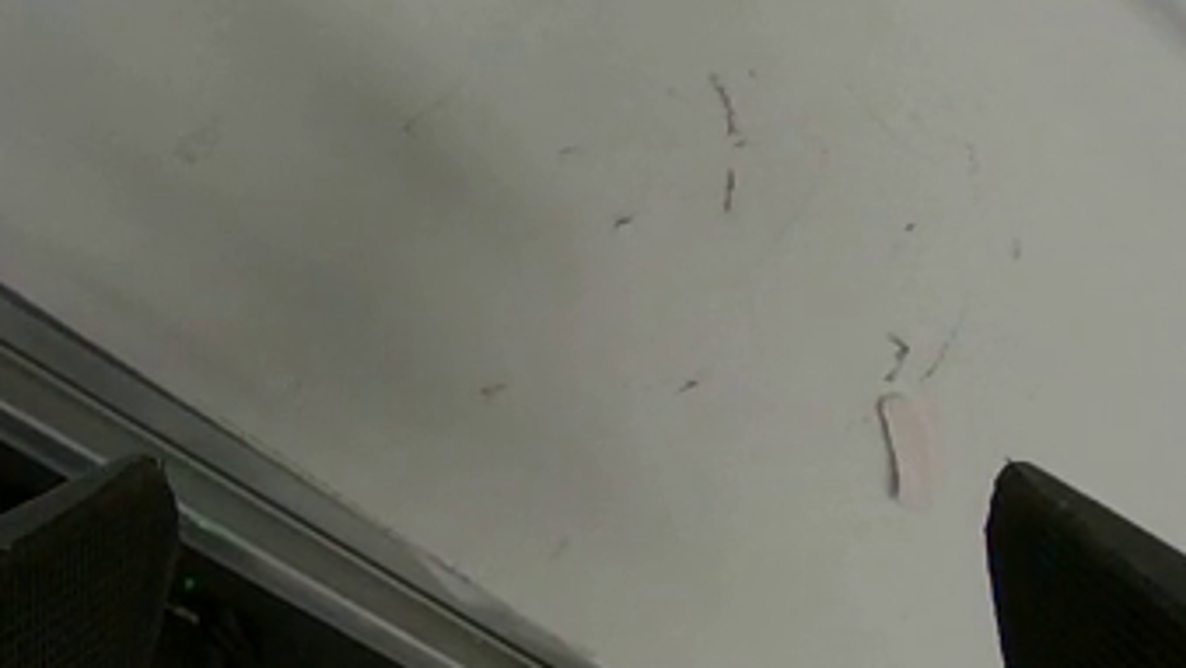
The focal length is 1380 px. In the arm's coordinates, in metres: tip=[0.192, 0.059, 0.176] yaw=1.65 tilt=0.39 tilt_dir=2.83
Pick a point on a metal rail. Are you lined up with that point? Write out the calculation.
Metal rail: at (351, 561)
Spot straight below the gripper: (489, 24)
Error right in the image ≈ -0.043 m
Error up in the image ≈ -0.145 m
Image right, in the arm's axes = (cos(yaw), sin(yaw)) = (cos(1.65), sin(1.65)) = (-0.079, 0.997)
Image up, in the arm's axes = (-sin(yaw), cos(yaw)) = (-0.997, -0.079)
Move = error right × image right + error up × image up = -0.043 × (-0.079, 0.997) + (-0.145) × (-0.997, -0.079) = (0.148, -0.031) m
Target = tip + move = (0.192, 0.059) + (0.148, -0.031) = (0.340, 0.028) m
Distance to move = √(0.148² + (-0.031)²) = 0.151 m
Lined up (within 0.02 m)? 0.151 ≥ 0.02, so no
